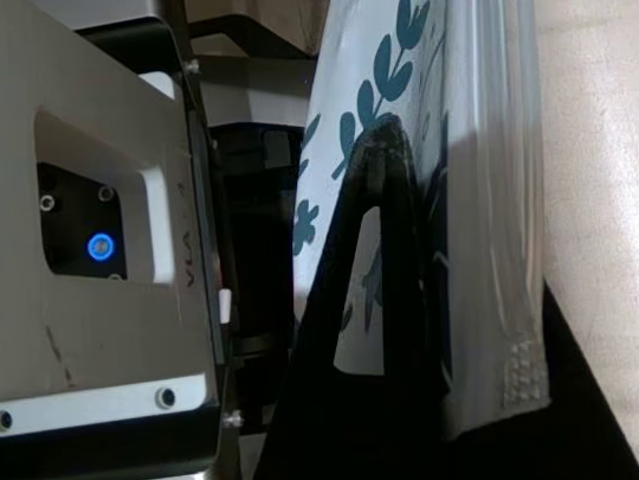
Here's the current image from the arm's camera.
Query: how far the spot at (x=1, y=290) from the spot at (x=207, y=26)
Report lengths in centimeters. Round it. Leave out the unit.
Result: 71
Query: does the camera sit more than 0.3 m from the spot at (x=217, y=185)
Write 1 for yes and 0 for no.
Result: 1
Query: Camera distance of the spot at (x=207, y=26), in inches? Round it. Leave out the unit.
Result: 35
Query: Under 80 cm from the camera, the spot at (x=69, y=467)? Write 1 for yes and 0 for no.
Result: 1
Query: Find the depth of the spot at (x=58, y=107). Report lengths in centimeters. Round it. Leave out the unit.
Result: 29
